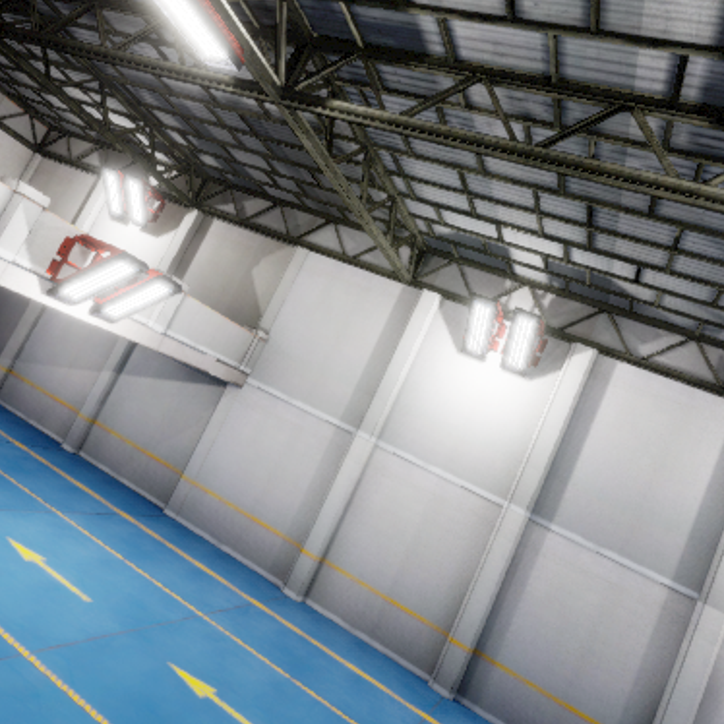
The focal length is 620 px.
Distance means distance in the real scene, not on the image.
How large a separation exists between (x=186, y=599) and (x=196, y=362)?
5.29 metres

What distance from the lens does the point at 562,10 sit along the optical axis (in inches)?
256

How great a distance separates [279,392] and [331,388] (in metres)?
1.47

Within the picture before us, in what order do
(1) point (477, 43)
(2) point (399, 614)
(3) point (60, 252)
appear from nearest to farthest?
(1) point (477, 43)
(3) point (60, 252)
(2) point (399, 614)

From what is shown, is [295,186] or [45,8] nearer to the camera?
[45,8]

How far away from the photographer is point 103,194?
20290 mm

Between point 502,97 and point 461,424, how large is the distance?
801 cm

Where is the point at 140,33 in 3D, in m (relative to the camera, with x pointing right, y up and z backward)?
(-3.78, 5.63, -10.33)

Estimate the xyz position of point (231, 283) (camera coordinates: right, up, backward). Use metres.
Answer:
(-3.80, 2.33, -17.96)

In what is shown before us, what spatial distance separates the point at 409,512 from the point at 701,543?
6.01m

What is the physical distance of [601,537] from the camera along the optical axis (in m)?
13.1

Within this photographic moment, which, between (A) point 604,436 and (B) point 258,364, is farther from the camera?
(B) point 258,364

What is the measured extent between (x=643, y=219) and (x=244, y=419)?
424 inches

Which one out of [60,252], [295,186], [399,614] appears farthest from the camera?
[295,186]

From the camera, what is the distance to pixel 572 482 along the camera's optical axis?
532 inches

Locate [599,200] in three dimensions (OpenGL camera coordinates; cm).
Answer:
(387, 266, -994)

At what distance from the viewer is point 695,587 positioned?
1233cm

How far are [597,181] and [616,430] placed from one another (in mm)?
7752

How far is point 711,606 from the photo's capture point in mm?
11982

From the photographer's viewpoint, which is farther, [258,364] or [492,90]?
[258,364]

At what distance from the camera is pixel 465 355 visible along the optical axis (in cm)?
1496

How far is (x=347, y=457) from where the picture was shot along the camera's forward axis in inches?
592

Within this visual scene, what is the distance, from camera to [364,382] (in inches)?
616
